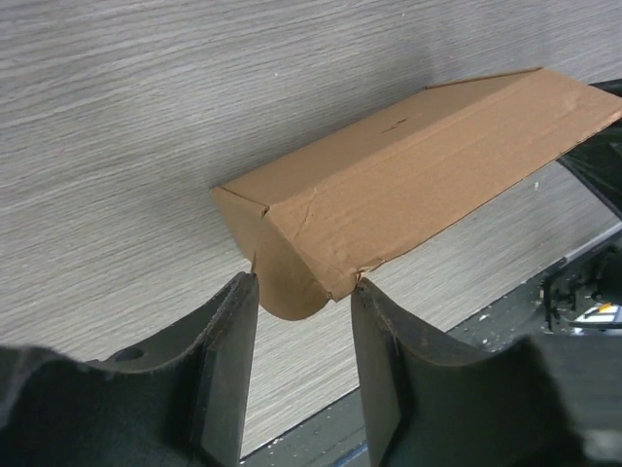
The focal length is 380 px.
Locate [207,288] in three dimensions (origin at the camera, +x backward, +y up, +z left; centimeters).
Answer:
(-24.4, -3.4, 6.7)

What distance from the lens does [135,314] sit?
0.747 ft

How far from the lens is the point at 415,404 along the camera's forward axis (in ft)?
0.20

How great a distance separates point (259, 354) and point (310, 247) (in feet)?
0.51

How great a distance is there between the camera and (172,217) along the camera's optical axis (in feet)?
0.74

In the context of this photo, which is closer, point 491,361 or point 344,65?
point 491,361

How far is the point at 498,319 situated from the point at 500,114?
27.0 cm

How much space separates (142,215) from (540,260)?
0.39 meters

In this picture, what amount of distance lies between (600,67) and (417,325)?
0.43 metres

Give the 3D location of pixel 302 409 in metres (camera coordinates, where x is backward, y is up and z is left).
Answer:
(-0.300, -0.137, 0.007)

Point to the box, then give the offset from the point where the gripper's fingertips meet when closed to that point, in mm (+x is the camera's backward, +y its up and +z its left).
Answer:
[408,185], offset (-11, 39, -44)

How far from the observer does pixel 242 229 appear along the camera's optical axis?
7.97 inches

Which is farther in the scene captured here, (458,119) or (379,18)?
(379,18)

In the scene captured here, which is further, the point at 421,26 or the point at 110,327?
the point at 421,26

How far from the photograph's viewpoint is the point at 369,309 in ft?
0.34

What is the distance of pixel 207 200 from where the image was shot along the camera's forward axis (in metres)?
0.23

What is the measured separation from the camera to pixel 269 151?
0.798ft

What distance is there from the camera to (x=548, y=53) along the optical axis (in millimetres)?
338
